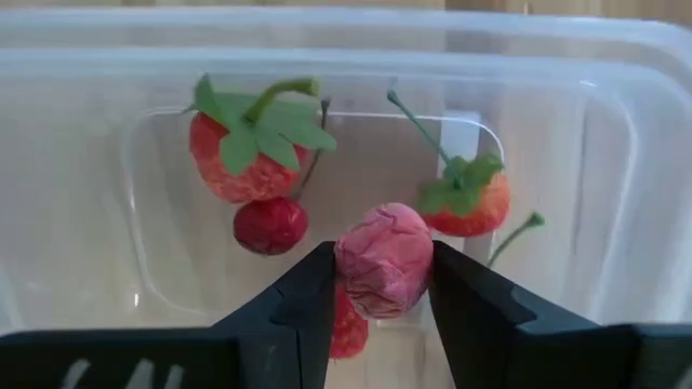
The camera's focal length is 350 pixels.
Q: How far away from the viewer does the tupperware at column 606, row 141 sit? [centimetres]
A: 12.3
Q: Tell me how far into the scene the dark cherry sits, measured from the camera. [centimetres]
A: 10.9
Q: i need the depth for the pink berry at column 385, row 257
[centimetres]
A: 9.0
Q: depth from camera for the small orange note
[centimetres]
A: not in this picture
